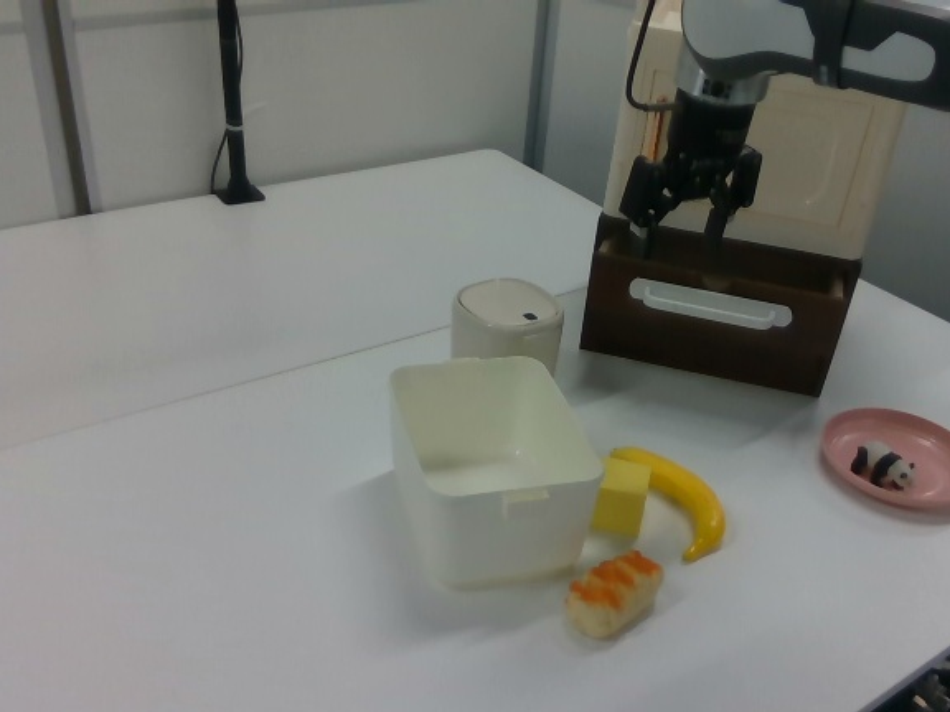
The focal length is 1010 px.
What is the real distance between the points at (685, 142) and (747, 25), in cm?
20.7
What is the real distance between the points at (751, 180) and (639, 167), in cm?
13.5
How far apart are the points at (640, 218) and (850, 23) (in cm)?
31.4
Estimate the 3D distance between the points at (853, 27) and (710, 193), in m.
0.321
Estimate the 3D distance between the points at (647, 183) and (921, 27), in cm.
32.8
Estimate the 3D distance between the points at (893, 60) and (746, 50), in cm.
11.5
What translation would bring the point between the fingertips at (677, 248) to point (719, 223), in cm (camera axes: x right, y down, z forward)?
4.4, -2.5, 0.0
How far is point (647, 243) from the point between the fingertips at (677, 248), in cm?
5.4
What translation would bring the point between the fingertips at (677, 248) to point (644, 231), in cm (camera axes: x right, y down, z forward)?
-4.0, -0.9, -4.8
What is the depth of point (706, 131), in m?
0.921
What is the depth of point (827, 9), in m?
0.690
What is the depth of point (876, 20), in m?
0.668
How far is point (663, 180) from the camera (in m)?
0.980
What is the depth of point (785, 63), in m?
0.726
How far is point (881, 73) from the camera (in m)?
0.676
